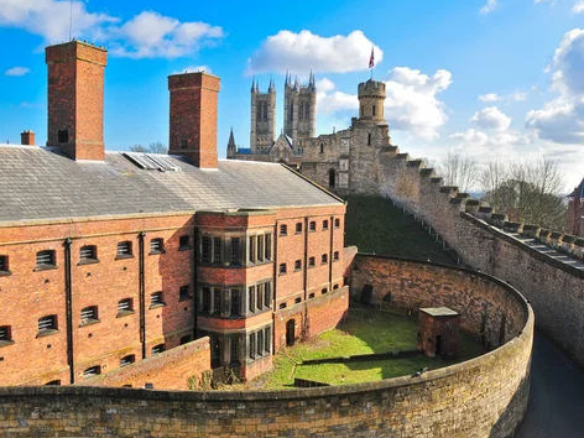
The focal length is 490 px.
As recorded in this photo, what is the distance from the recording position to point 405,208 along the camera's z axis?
48.8 m

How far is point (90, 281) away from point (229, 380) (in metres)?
7.27

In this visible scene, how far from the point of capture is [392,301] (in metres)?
33.3

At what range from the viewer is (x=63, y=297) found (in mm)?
16939

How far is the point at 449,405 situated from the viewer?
14020mm

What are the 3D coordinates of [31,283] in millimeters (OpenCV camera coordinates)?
(-8505, 2122, 16005)

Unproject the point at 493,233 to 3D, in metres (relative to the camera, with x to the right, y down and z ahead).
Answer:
(14.72, 1.04, 35.90)

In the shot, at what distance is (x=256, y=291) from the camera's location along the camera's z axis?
2220cm

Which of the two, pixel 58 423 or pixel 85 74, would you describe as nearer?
pixel 58 423

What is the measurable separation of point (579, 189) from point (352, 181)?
46.0 m

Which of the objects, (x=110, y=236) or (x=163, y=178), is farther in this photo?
(x=163, y=178)

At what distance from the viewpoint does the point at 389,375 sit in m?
22.1

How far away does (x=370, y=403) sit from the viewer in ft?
41.7

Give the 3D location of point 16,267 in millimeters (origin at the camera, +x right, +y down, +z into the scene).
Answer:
(-8753, 1554, 15586)

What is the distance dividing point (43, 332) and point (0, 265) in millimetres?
2680

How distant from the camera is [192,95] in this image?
2810cm

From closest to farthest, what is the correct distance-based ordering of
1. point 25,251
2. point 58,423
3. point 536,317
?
point 58,423, point 25,251, point 536,317

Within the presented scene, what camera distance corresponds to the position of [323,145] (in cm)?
5711

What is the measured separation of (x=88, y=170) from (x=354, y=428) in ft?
50.8

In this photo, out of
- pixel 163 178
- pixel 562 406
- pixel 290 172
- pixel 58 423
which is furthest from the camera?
pixel 290 172

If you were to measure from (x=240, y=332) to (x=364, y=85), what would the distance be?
125ft

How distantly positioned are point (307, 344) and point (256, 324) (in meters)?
5.30

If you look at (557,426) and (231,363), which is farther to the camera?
(231,363)
